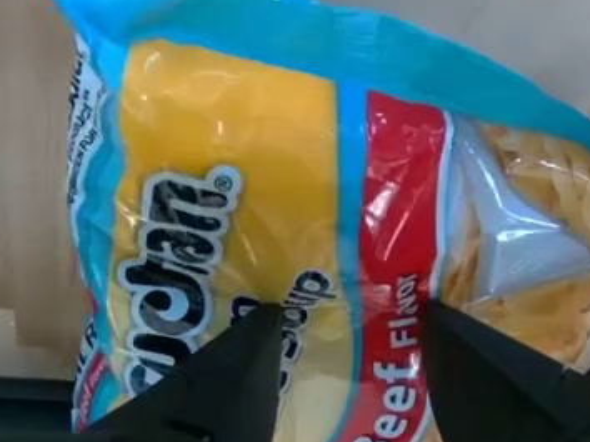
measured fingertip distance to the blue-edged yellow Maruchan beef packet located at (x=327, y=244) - 1.1 inches
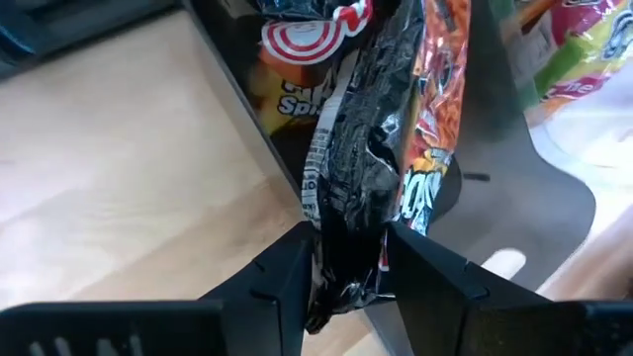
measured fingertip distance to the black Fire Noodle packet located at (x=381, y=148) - 1.2 inches
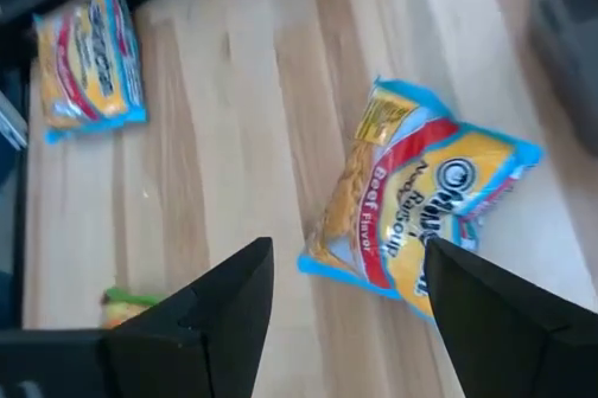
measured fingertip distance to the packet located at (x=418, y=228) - 4.7 inches
